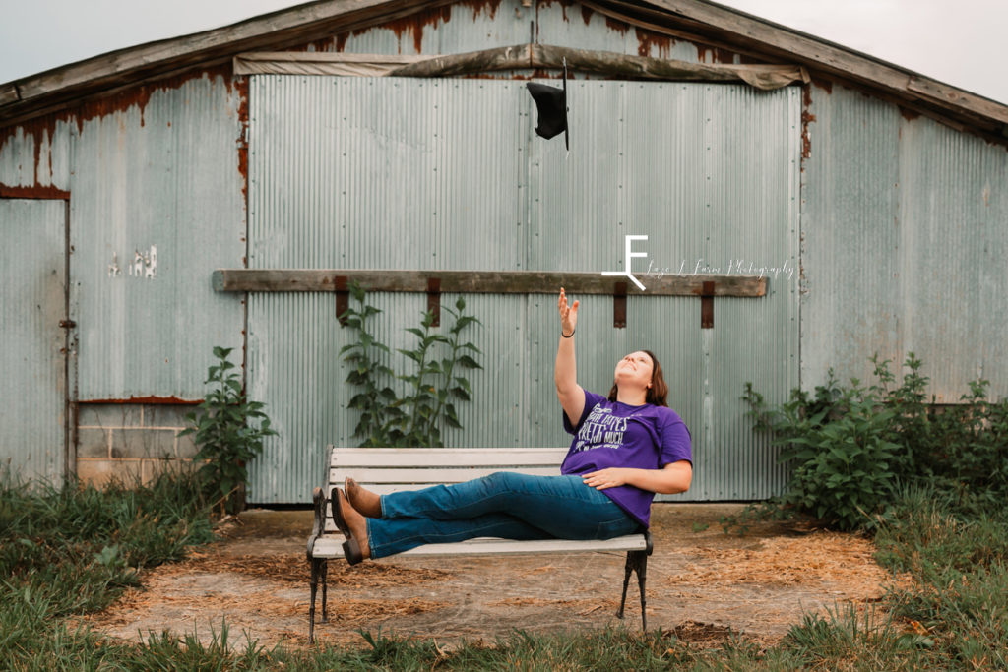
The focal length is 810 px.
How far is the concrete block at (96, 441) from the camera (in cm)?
645.3
